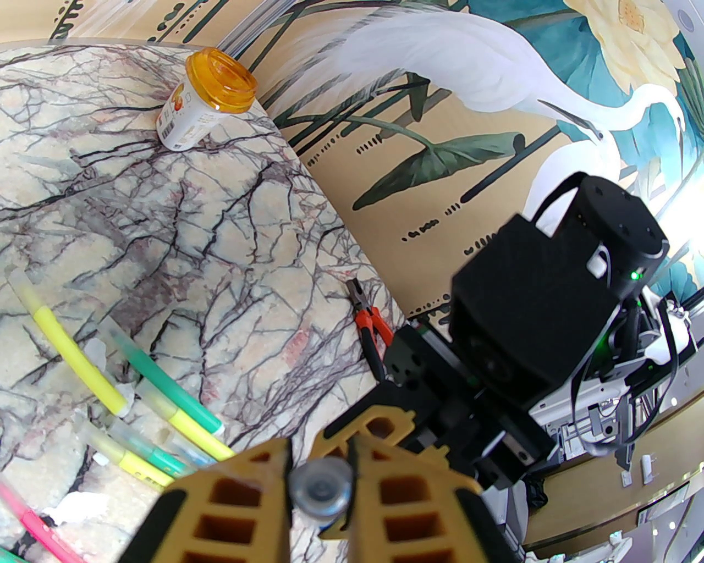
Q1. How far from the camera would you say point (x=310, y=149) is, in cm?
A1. About 70 cm.

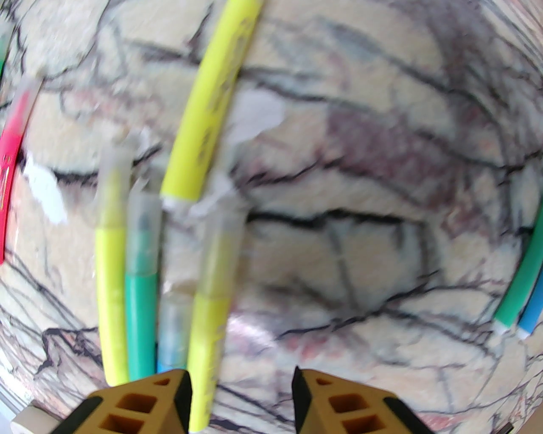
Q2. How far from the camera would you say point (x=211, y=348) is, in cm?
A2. About 12 cm.

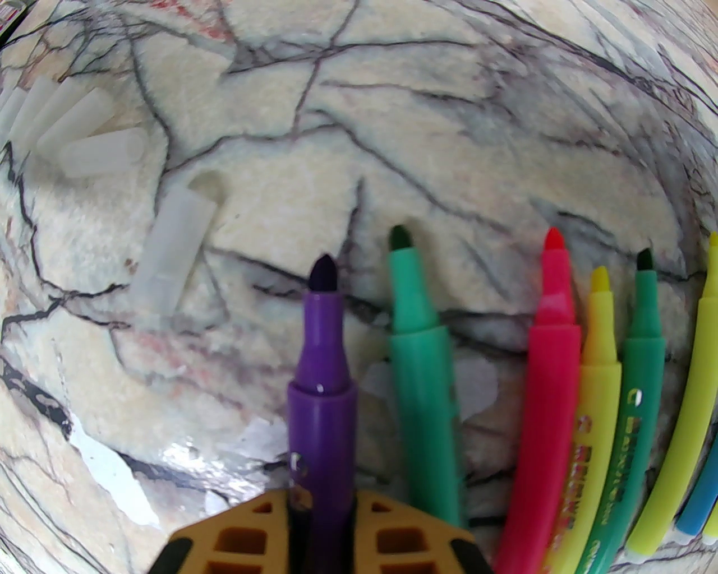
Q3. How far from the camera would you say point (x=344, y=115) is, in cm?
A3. About 10 cm.

